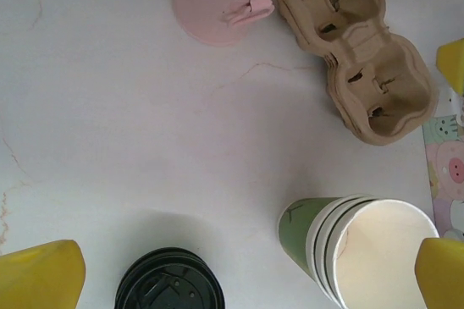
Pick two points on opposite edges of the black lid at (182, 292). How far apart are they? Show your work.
Actual size ≈ 8.6 cm
Edges: (117, 292), (221, 292)
Size in pixels = 221 − 117 = 104 px
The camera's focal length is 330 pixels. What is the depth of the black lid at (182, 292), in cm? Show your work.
Distance from the camera = focal length × actual size ÷ size in pixels = 330 × 8.6 ÷ 104 = 27.3 cm
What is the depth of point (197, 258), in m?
0.297
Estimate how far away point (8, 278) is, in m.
0.069
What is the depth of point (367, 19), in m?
0.352
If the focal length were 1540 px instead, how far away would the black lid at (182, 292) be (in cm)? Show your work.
Distance from the camera = focal length × actual size ÷ size in pixels = 1540 × 8.6 ÷ 104 = 127.3 cm
